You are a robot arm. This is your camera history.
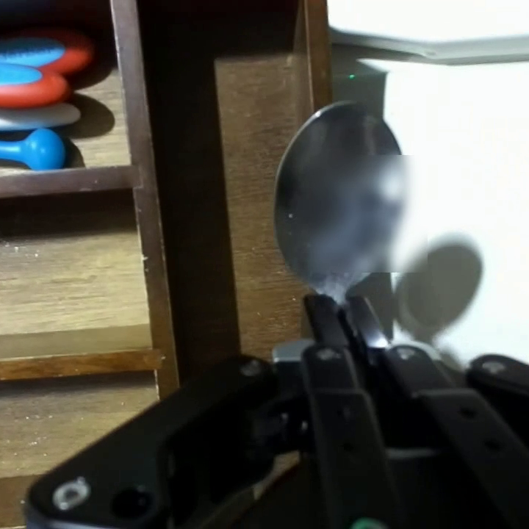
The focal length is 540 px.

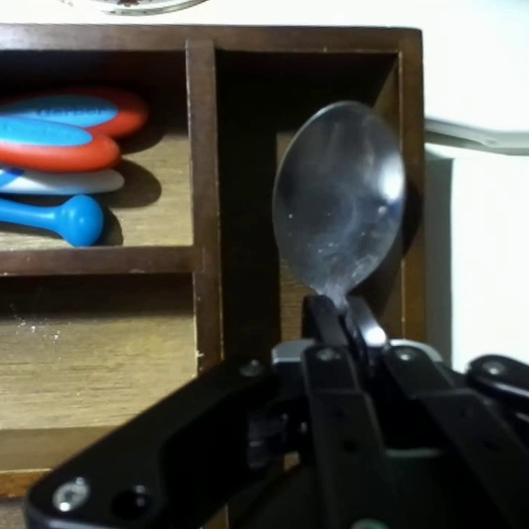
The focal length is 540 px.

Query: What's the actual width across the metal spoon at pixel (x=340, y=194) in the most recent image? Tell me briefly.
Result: Around 2.0 inches, I'd say.
